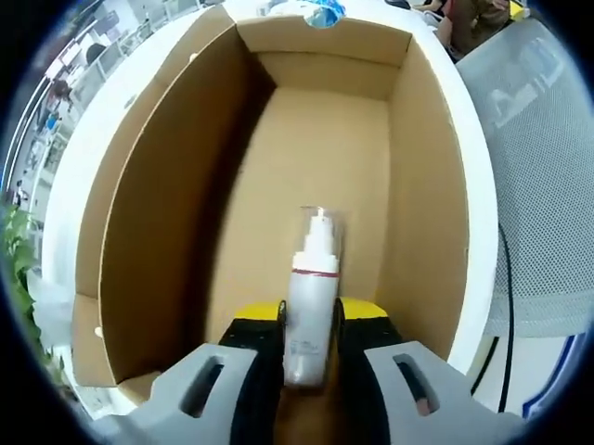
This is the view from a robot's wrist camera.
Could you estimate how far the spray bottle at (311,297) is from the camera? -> about 10.3 cm
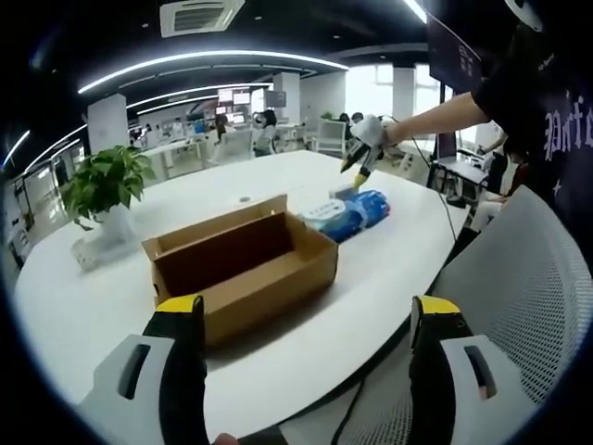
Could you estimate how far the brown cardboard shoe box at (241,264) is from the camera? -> about 37.2 cm
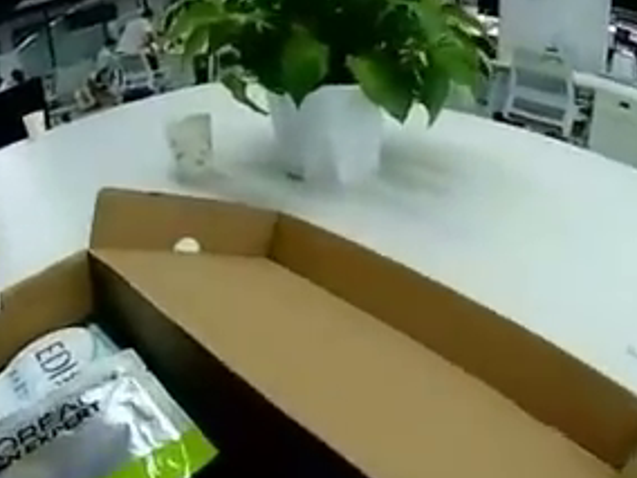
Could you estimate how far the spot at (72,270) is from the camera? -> about 25.7 cm
